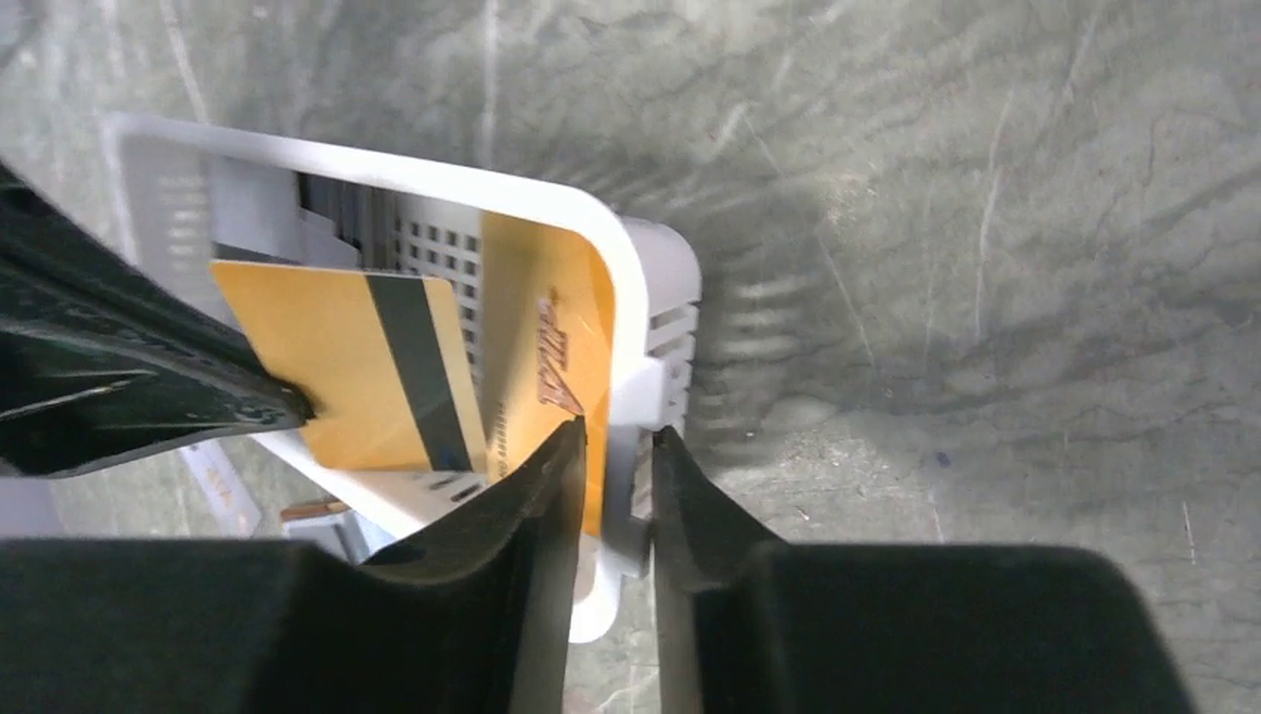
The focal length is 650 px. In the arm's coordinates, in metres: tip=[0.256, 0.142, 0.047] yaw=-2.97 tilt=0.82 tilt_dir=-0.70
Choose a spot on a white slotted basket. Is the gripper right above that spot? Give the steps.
White slotted basket: pixel (207, 179)
Going straight down, the gripper lands at: (700, 390)
Error right in the picture ≈ -0.172 m
Error up in the picture ≈ 0.057 m
Picture right, in the arm's axes = (cos(yaw), sin(yaw)) = (cos(-2.97), sin(-2.97)) = (-0.985, -0.171)
Picture up, in the arm's axes = (-sin(yaw), cos(yaw)) = (0.171, -0.985)
Move = error right × picture right + error up × picture up = -0.172 × (-0.985, -0.171) + 0.057 × (0.171, -0.985) = (0.179, -0.027) m
Goal = tip + move = (0.256, 0.142) + (0.179, -0.027) = (0.435, 0.115) m
Distance to move = √(0.179² + (-0.027)²) = 0.181 m
Lined up (within 0.02 m)? 0.181 ≥ 0.02, so no
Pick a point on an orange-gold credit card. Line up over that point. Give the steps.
Orange-gold credit card: pixel (356, 335)
Going straight down, the gripper lands at: (700, 390)
Error right in the picture ≈ -0.058 m
Error up in the picture ≈ 0.020 m
Picture right, in the arm's axes = (cos(yaw), sin(yaw)) = (cos(-2.97), sin(-2.97)) = (-0.985, -0.171)
Picture up, in the arm's axes = (-sin(yaw), cos(yaw)) = (0.171, -0.985)
Move = error right × picture right + error up × picture up = -0.058 × (-0.985, -0.171) + 0.020 × (0.171, -0.985) = (0.061, -0.010) m
Goal = tip + move = (0.256, 0.142) + (0.061, -0.010) = (0.317, 0.132) m
Distance to move = √(0.061² + (-0.010)²) = 0.062 m
Already lined up (within 0.02 m)? 0.062 ≥ 0.02, so no
